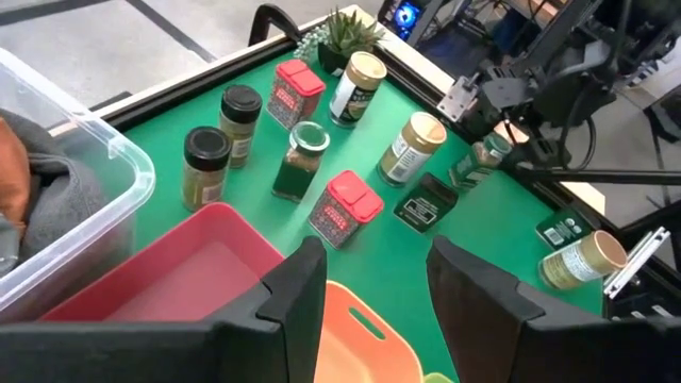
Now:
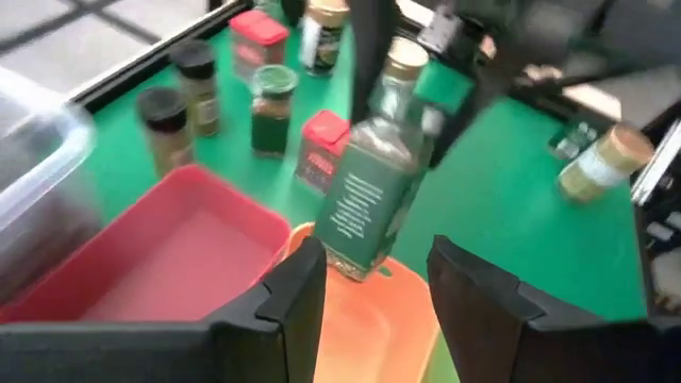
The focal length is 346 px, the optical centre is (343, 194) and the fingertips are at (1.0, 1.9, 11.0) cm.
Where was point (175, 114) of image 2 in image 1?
[218, 157]
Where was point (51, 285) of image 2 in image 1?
[78, 300]
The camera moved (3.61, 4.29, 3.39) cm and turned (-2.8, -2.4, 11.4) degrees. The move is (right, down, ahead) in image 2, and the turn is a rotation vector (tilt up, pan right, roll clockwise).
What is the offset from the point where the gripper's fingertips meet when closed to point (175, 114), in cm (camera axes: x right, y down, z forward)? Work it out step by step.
In image 1: (218, 157)
Lens distortion: small
Without the rotation = (218, 157) rotated by (2.8, 2.4, -11.4) degrees = (227, 164)
Shift in x = 227 − 175 = 52 px
Pixels from centre = 227 − 343 = -116 px
Depth = (focal length × move right − pixels from centre × move ahead) ÷ shift = (346 × 3.61 − (-116) × 3.39) ÷ 52 = (1249.06 − (-393.24)) ÷ 52 = 1642.3 ÷ 52 = 31.6 cm
Right of the camera ≈ -15.5 cm
Down from the camera ≈ -7.4 cm
From the fingertips = (right, down, depth) − fingertips = (-15.5, -7.4, 31.6) − (1.0, 1.9, 11.0) = (-16.5, -9.3, 20.6) cm
Between the fingers? no
